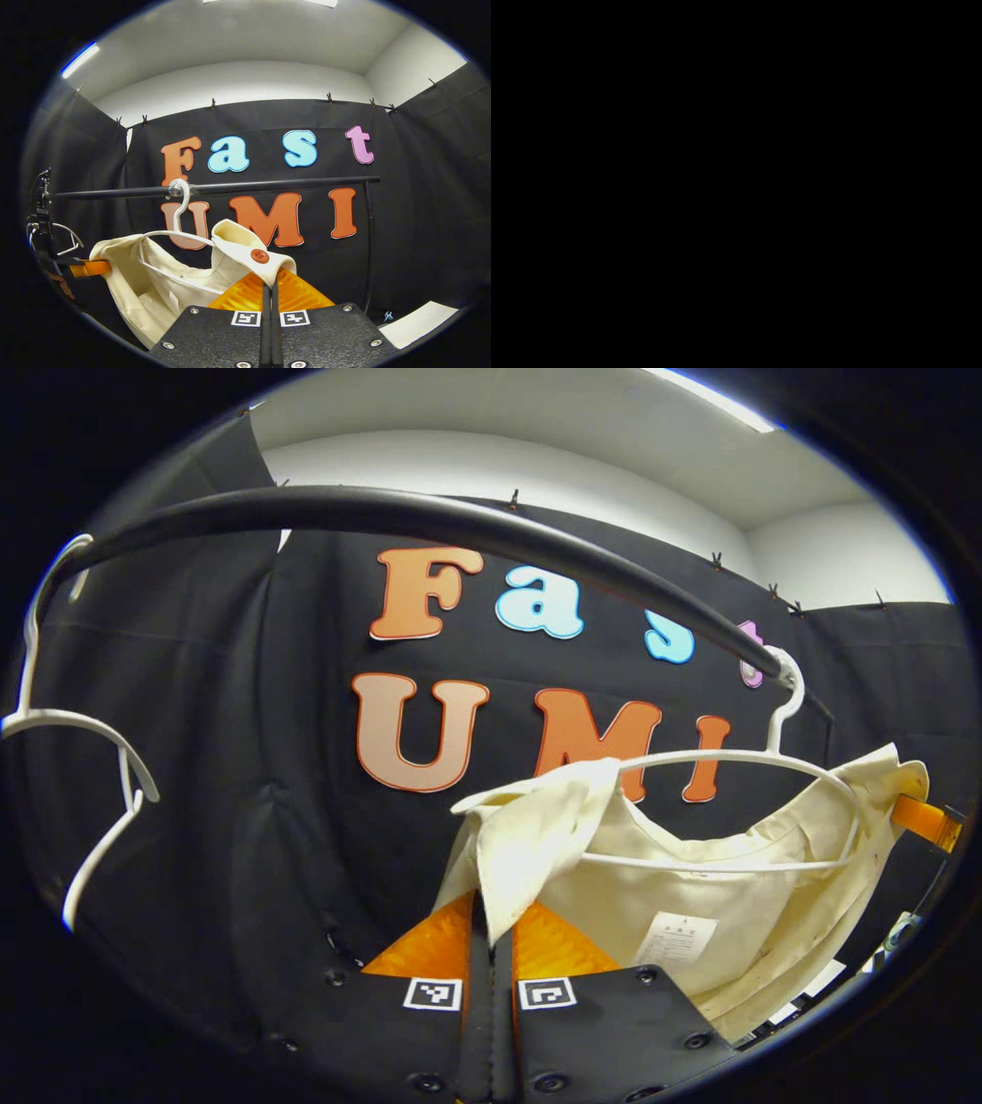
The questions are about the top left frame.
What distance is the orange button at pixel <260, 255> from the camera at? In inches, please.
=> Depth: 5.0 inches.
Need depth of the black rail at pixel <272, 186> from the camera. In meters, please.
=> Depth: 0.301 meters.
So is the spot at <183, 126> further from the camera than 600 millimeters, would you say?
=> Yep
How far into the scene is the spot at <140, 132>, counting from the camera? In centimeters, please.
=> 115.4 centimeters.
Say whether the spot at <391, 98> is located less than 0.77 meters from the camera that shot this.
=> Nope
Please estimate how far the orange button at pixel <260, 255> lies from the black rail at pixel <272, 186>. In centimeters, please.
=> 18.9 centimeters or so.
